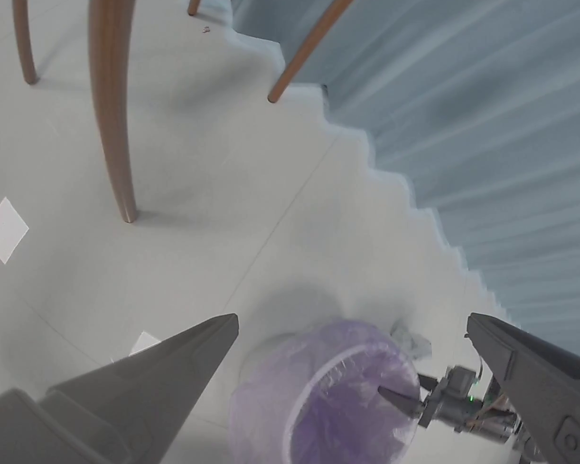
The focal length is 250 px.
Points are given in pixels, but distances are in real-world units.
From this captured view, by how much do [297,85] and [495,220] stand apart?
75.6 centimetres

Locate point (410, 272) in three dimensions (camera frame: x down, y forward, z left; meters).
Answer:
(0.135, 0.706, -0.371)

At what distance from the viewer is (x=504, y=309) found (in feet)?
3.178

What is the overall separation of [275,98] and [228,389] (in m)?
0.638

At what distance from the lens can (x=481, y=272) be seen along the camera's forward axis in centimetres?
88.4

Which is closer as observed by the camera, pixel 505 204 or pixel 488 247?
pixel 505 204

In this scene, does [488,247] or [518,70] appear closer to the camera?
[518,70]

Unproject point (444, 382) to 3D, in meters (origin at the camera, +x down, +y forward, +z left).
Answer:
(0.240, 0.298, -0.219)

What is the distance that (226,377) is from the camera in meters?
0.431

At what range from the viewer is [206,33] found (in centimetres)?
51.5

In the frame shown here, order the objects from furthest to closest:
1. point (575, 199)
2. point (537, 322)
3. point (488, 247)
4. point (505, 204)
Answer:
point (537, 322), point (488, 247), point (505, 204), point (575, 199)

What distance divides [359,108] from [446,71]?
0.781ft

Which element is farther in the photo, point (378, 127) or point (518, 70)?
point (378, 127)

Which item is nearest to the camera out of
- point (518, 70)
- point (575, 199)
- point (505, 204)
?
point (518, 70)

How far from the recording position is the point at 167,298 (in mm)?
417

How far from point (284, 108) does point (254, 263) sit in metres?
0.392

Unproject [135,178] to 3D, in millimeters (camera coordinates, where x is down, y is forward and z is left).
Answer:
(-88, 419, 287)

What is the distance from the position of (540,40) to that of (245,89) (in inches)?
26.89

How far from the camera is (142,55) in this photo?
437 millimetres

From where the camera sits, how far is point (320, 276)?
562 millimetres

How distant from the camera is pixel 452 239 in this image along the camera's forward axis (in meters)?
0.773

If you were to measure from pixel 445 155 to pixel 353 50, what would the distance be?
394 mm

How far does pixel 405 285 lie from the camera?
68.2cm
